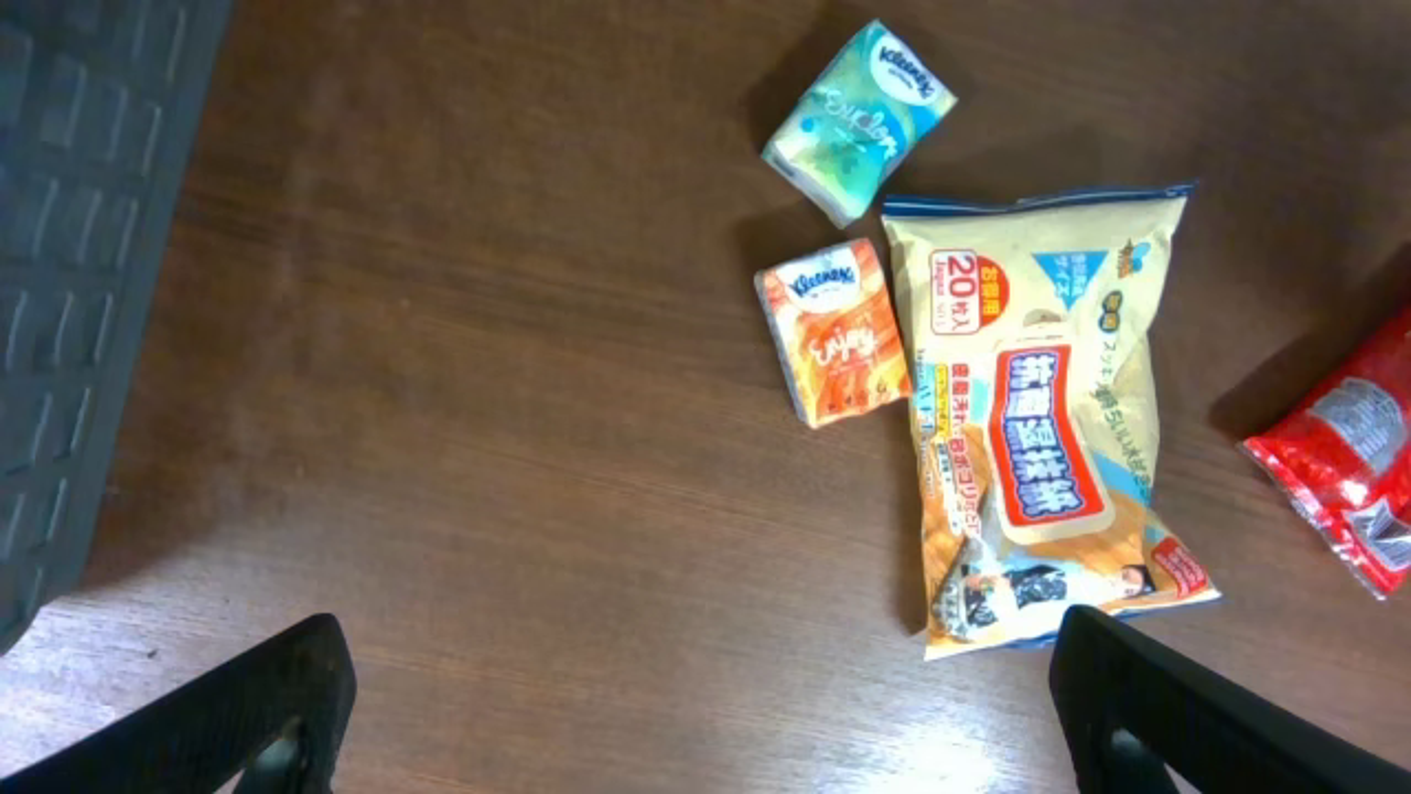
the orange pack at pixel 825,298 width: 2 inches
